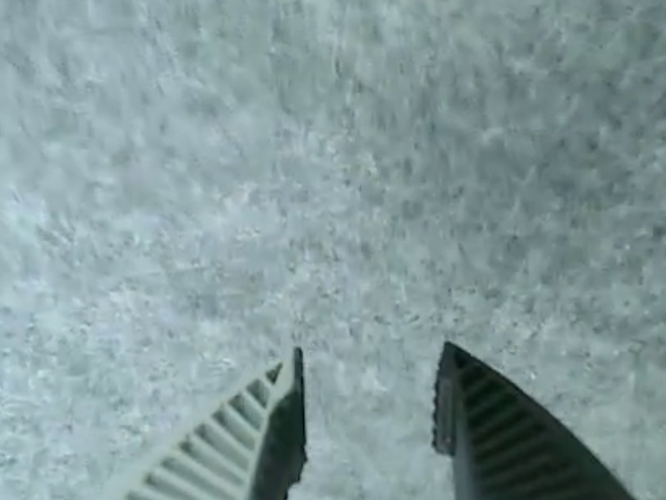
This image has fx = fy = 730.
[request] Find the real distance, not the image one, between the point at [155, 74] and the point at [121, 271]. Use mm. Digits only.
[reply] 46
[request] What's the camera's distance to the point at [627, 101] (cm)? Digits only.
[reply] 15.7
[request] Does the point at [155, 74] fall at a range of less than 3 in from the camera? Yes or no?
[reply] no
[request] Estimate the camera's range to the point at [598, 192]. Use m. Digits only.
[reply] 0.163
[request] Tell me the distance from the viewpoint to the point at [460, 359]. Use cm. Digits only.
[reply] 12.8
